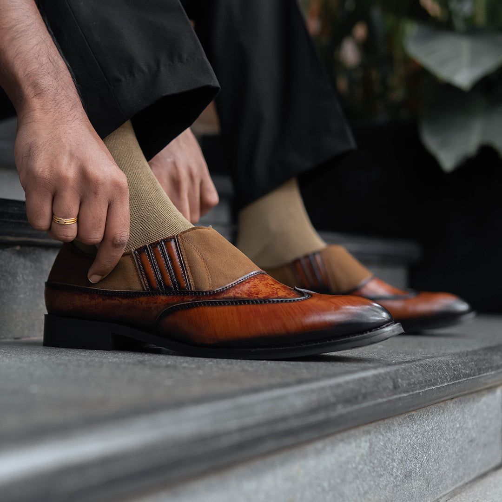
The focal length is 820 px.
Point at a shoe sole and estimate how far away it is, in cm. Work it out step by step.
Pixel: (128, 333)
Edges: (45, 336), (399, 333)
Apparent size = √((399 - 45)² + (336 - 333)²) = 354 px
Real size ≈ 28.5 cm
Distance from the camera = focal length × real size / apparent size = 820 × 28.5 / 354 = 66.0 cm
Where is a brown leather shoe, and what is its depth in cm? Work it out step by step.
Pixel: (201, 305)
Edges: (46, 289), (400, 327)
Apparent size = √((400 - 46)² + (327 - 289)²) = 356 px
Real size ≈ 28.0 cm
Distance from the camera = focal length × real size / apparent size = 820 × 28.0 / 356 = 64.5 cm
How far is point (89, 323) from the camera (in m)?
0.683
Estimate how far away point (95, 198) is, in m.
0.606
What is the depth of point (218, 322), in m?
0.626
